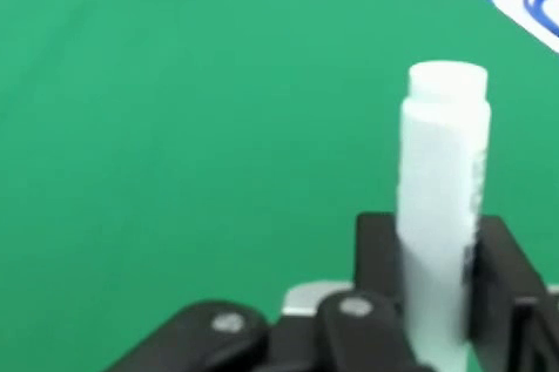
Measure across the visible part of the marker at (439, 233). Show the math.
Real span ≈ 1.4 cm
Endpoints: (396, 230), (475, 237)
Span in pixels = sqrt((475 - 396)^2 + (237 - 230)^2) = 79 px
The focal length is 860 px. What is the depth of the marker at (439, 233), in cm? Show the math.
Distance from the camera = focal length * real span / span in pixels = 860 * 1.4 / 79 = 15.2 cm
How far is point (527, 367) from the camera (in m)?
0.136
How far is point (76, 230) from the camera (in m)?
0.401
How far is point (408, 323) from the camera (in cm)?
16.0
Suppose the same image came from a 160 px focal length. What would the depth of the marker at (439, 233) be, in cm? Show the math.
Distance from the camera = focal length * real span / span in pixels = 160 * 1.4 / 79 = 2.8 cm
